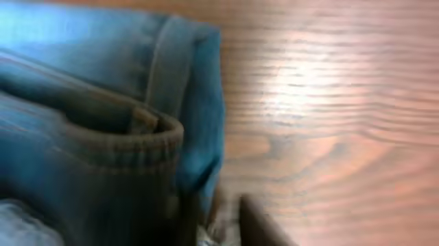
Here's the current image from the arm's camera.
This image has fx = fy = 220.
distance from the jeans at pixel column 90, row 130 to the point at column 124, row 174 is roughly 3 centimetres
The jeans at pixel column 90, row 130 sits 14 centimetres from the camera.
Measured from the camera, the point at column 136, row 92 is 13 centimetres away.
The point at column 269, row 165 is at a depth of 14 centimetres.
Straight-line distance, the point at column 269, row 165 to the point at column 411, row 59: 10 centimetres.
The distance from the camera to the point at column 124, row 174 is 14 centimetres.
